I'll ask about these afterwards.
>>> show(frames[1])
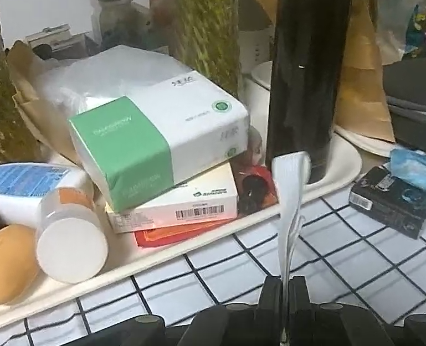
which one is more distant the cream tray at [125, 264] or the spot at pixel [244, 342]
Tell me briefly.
I think the cream tray at [125, 264].
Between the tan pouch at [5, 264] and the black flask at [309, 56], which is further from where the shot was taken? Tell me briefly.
The black flask lies farther out.
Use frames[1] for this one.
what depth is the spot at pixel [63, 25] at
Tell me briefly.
The spot at pixel [63, 25] sits about 791 mm away.
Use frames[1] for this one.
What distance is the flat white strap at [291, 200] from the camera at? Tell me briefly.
143 mm.
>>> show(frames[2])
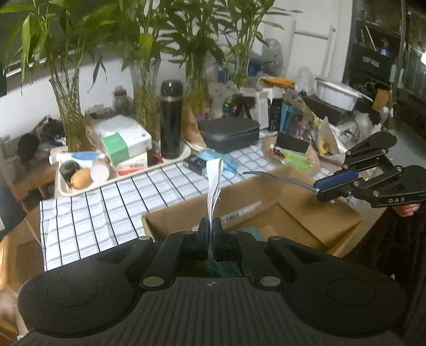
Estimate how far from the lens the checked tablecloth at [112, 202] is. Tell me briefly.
Close to 444 mm.
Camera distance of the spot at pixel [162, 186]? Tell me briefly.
The spot at pixel [162, 186] sits about 514 mm away.
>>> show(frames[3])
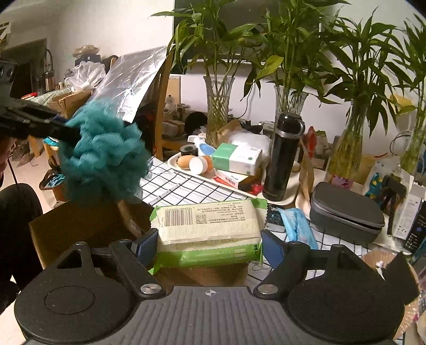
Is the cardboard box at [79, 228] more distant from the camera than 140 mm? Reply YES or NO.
YES
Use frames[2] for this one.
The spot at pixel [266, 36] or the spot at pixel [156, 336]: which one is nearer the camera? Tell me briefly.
Looks like the spot at pixel [156, 336].
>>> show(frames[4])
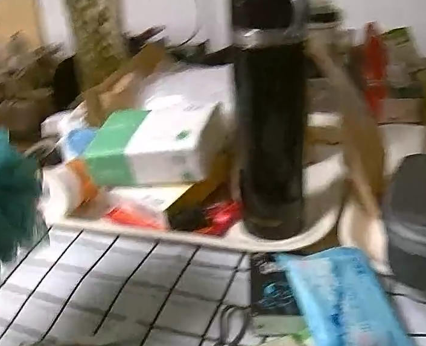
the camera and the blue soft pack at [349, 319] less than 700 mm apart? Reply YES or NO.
YES
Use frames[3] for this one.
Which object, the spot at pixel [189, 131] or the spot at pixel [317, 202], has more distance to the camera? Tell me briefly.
The more distant is the spot at pixel [189, 131].
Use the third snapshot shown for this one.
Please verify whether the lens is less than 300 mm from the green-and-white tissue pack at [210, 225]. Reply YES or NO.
YES
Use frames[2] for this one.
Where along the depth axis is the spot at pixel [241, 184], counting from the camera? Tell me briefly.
Approximately 281 mm.
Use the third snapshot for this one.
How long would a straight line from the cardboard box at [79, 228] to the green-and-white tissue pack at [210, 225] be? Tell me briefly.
I get 262 mm.
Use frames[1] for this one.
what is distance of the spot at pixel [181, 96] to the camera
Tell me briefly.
About 356 mm from the camera.
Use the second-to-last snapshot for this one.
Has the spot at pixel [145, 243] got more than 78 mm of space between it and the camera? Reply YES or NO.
YES
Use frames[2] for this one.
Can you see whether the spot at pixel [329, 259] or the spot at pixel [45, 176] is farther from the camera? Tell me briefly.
I'd go with the spot at pixel [45, 176].
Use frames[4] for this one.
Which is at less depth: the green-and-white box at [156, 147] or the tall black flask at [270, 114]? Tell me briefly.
The tall black flask is nearer the lens.
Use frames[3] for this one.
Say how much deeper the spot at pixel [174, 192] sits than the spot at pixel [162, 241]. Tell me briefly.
About 439 mm further away.
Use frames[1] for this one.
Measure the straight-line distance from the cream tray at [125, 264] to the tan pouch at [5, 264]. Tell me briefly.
96 mm or so.
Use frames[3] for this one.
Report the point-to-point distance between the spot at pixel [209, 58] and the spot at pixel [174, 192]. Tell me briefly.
Around 466 mm, point to point.
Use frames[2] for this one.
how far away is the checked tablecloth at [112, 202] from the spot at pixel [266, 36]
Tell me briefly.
approx 1619 mm
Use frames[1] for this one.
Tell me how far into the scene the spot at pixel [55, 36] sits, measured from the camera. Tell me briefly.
Looks like 761 mm.
